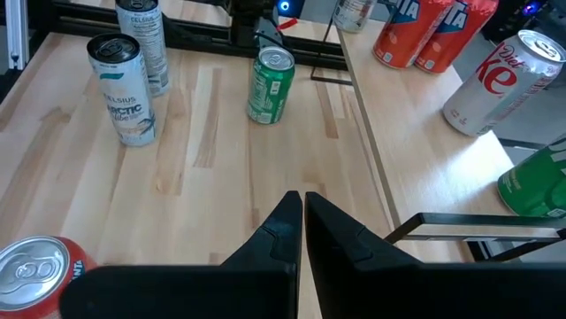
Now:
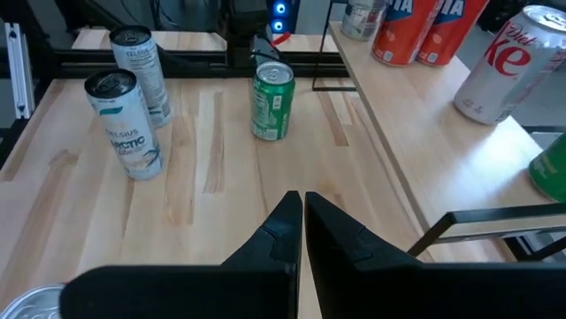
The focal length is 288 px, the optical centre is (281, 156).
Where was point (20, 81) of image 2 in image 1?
[16, 30]
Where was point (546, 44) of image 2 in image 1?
[532, 69]
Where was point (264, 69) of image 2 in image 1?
[267, 53]
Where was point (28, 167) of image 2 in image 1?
[19, 119]
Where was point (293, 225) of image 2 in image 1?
on the gripper
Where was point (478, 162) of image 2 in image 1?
[454, 171]
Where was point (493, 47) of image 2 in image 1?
[485, 64]
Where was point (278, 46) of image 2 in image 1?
[283, 30]
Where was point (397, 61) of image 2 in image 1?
[395, 64]
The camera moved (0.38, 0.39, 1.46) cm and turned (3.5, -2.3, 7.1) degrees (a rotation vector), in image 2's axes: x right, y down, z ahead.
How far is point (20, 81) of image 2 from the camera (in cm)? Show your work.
Same point in image 1: (16, 30)
Lens distortion: small
With the camera's turn undone = (16, 30) rotated by (-3.5, 2.3, -7.1) degrees = (30, 85)
Disparity in x = 30 - 20 = 10 px
Pixels from centre = 30 - 281 = -251 px
Depth = (focal length × move right - pixels from centre × move ahead) / disparity = (288 × 0.38 - (-251) × 1.46) / 10 = (109.44 - (-366.46)) / 10 = 475.9 / 10 = 47.6 cm
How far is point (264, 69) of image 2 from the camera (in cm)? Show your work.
Same point in image 1: (267, 53)
Lens distortion: small
With the camera's turn undone = (267, 53) rotated by (-3.5, 2.3, -7.1) degrees = (267, 74)
Disparity in y = 74 - 69 = 5 px, too small to triangulate
Depth ≈ 42.5 cm
